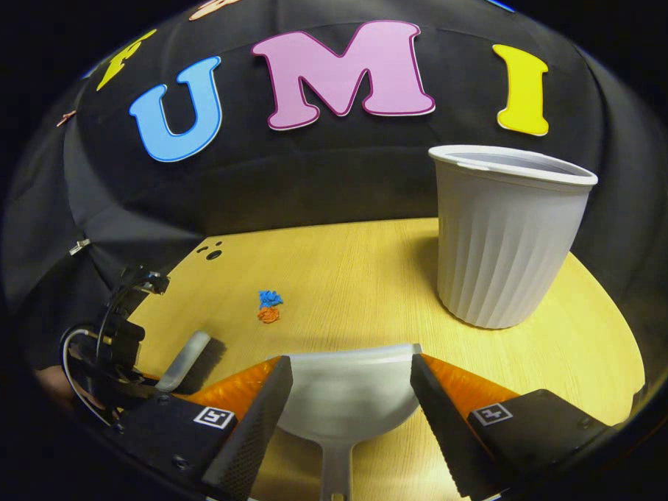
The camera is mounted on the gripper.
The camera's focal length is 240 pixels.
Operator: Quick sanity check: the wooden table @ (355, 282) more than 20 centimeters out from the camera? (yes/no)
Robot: yes
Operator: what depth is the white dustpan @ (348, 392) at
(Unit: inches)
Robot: 9.1 inches
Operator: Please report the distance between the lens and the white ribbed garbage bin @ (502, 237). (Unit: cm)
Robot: 18.9 centimeters
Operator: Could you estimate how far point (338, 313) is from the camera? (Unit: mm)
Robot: 366 millimeters
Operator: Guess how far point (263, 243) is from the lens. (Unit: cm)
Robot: 64.3 centimeters
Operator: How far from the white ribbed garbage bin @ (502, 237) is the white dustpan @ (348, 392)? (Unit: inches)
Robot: 10.2 inches
